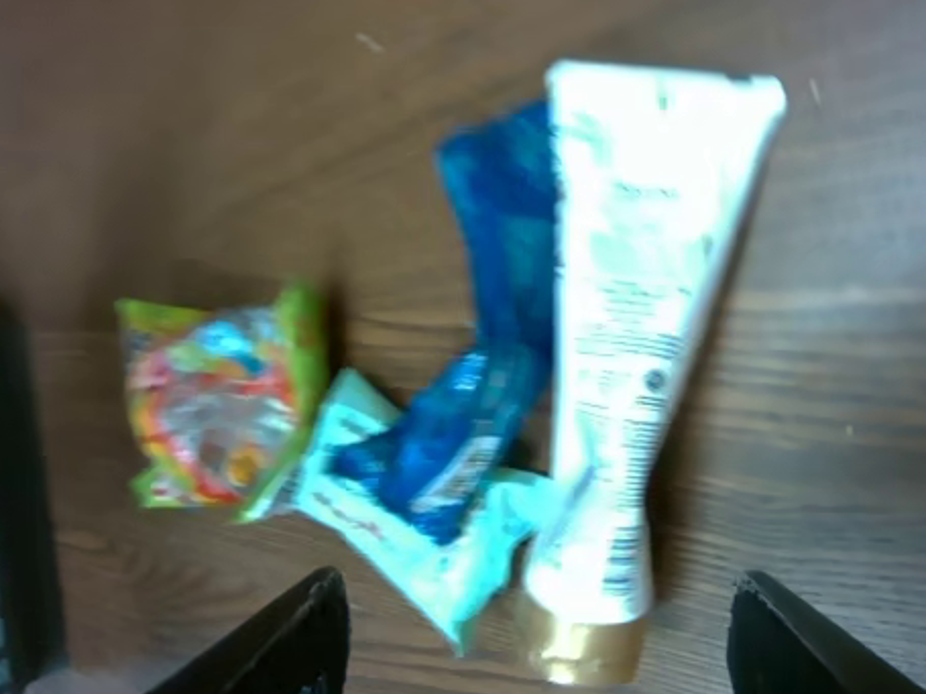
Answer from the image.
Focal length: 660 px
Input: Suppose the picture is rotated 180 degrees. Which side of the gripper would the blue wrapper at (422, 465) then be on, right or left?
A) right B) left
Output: A)
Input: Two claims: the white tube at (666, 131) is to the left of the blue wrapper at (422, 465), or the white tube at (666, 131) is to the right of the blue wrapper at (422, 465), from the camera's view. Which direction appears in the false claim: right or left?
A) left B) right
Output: A)
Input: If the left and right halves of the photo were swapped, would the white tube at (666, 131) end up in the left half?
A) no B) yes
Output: B)
